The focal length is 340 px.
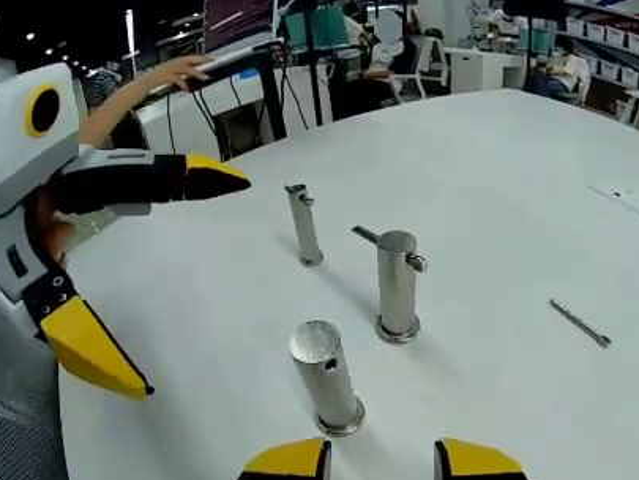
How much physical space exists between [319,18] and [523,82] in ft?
9.30

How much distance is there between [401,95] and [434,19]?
3.68m

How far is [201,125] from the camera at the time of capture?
5.866 feet

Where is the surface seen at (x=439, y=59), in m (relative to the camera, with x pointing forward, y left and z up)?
(3.054, -1.186, 1.999)

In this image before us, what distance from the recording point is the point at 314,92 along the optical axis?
5.773ft

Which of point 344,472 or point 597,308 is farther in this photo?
point 597,308

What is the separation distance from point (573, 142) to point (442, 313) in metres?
0.48

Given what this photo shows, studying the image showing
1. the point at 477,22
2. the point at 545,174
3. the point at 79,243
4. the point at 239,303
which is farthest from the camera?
the point at 477,22

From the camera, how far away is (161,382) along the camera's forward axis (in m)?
0.19

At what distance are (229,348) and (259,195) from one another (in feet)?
0.71

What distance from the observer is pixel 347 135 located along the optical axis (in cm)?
52.2

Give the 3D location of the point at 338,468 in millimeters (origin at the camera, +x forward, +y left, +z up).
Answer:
(127, -6, -104)

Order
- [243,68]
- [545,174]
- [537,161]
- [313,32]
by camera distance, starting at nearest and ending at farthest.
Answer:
[545,174], [537,161], [243,68], [313,32]

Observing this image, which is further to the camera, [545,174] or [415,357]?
[545,174]

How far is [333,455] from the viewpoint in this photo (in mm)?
134

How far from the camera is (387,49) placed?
2.29m

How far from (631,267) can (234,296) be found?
0.33 metres

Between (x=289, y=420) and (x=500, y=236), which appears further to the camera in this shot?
(x=500, y=236)

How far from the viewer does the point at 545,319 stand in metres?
0.17

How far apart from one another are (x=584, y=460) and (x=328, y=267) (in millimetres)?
211

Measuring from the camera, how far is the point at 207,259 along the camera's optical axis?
0.958ft

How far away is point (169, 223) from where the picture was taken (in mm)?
375

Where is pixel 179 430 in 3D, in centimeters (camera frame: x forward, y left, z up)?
(15.7, 8.5, -10.3)
